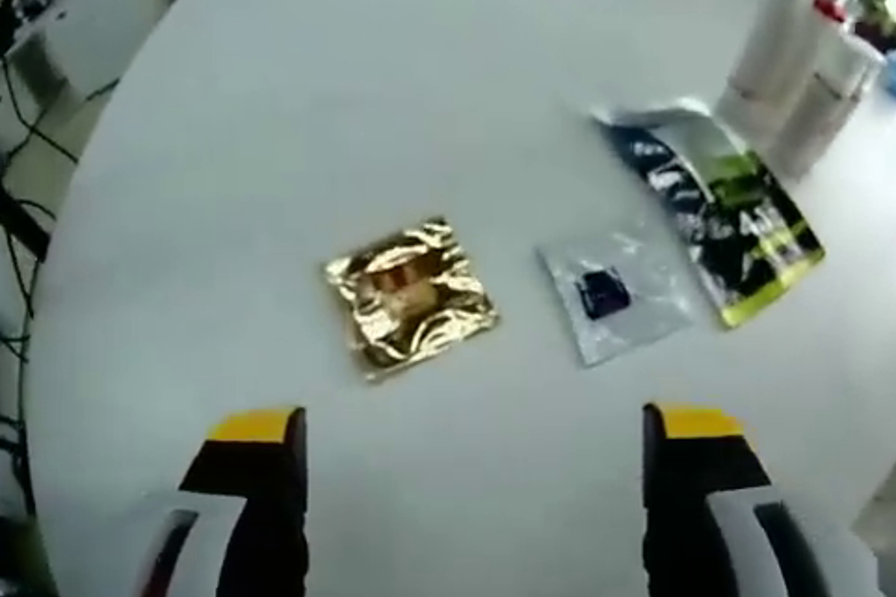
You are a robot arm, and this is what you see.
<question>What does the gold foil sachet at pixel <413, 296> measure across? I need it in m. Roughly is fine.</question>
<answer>Just about 0.06m.</answer>
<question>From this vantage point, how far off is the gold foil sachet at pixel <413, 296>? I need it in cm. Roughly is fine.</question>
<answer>Maybe 17cm.</answer>
